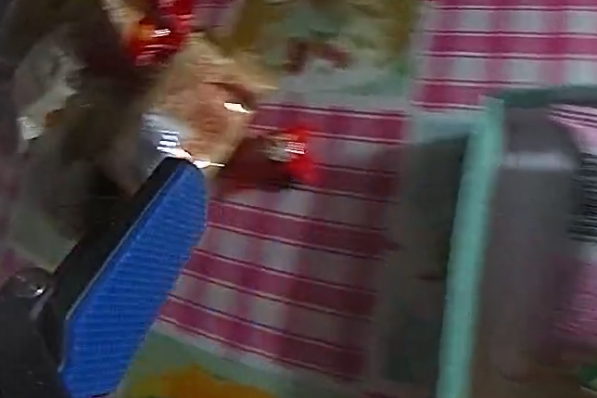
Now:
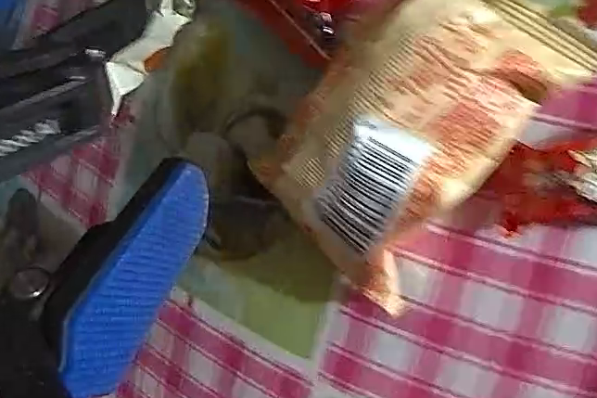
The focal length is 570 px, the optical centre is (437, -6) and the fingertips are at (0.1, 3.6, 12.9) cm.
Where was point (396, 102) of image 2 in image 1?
[166, 101]
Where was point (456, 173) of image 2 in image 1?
[204, 151]
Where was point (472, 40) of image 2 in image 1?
[209, 69]
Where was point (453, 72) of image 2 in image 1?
[197, 85]
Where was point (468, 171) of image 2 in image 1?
[212, 151]
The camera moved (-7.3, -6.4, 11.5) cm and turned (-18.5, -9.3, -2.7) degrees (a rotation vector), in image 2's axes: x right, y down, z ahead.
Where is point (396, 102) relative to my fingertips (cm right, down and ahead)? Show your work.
In image 1: (166, 101)
Lens distortion: noticeable, but triangulation still works here
Without the rotation = (166, 101) rotated by (18.5, 9.3, 2.7) degrees = (273, -96)
Shift in y = -96 - 102 = -198 px
Pixels from centre = -96 - (-6) = -90 px
Depth = (focal length × move down - pixels from centre × move ahead) / shift = (570 × (-6.4) - (-90) × 11.5) / (-198) = (-3648 - (-1035)) / (-198) = -2613 / (-198) = 13.2 cm
Right of the camera = (x - centre x) × depth / focal length = (396 - 437) × 13.2 / 570 = -0.9 cm
Down from the camera = (y - centre y) × depth / focal length = (102 - (-6)) × 13.2 / 570 = 2.5 cm
Offset = (right, down, depth) - fingertips = (-0.9, 2.5, 13.2) - (0.1, 3.6, 12.9) = (-1.0, -1.1, 0.3) cm
Between the fingers? maybe
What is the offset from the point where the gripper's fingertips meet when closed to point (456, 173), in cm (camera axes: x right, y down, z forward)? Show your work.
In image 1: (204, 151)
Lens distortion: noticeable, but triangulation still works here
Without the rotation = (204, 151) rotated by (18.5, 9.3, 2.7) degrees = (310, -48)
Shift in y = -48 - 173 = -221 px
Pixels from centre = -48 - (-6) = -42 px
Depth = (focal length × move down - pixels from centre × move ahead) / shift = (570 × (-6.4) - (-42) × 11.5) / (-221) = (-3648 - (-483)) / (-221) = -3165 / (-221) = 14.3 cm
Right of the camera = (x - centre x) × depth / focal length = (456 - 437) × 14.3 / 570 = 0.5 cm
Down from the camera = (y - centre y) × depth / focal length = (173 - (-6)) × 14.3 / 570 = 4.5 cm
Offset = (right, down, depth) - fingertips = (0.5, 4.5, 14.3) - (0.1, 3.6, 12.9) = (0.4, 0.9, 1.4) cm
Between the fingers? maybe
